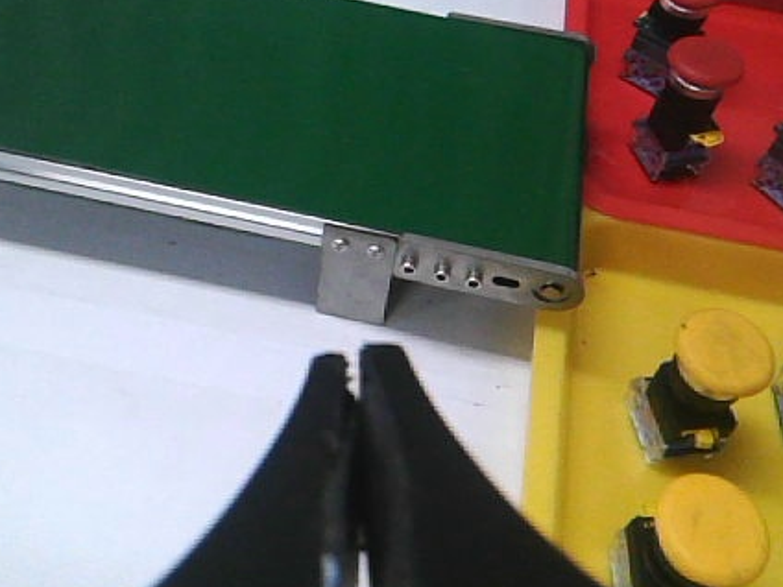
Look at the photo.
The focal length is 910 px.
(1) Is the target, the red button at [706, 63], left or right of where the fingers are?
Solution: Right for the red button at [706, 63].
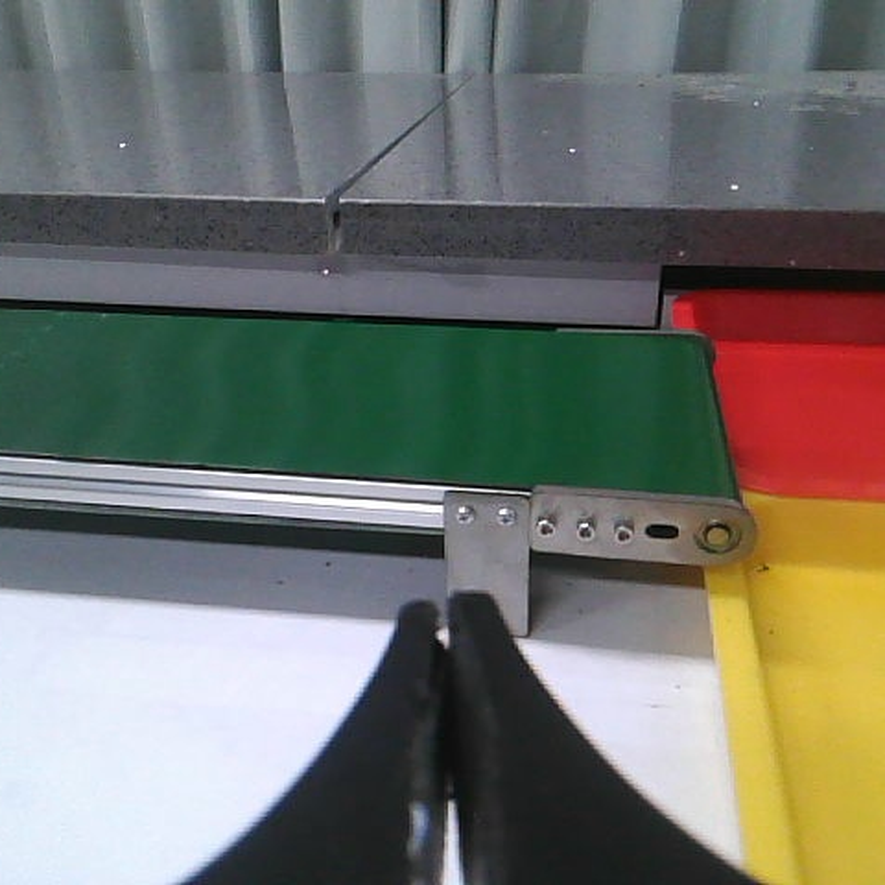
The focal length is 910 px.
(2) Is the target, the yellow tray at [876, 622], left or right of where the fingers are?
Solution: Right for the yellow tray at [876, 622].
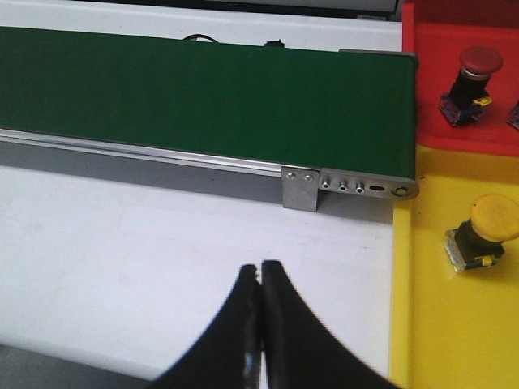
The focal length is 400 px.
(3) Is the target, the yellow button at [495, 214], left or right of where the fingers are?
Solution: Right for the yellow button at [495, 214].
